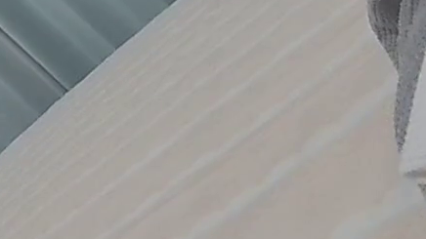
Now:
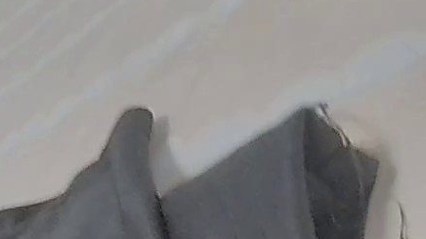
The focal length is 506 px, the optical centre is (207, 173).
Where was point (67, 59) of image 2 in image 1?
out of view
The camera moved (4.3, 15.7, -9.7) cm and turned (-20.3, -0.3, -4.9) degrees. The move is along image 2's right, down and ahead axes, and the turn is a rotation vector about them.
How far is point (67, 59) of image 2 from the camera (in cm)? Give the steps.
In image 1: out of view, so can't triangulate
Estimated depth ≈ 31.1 cm
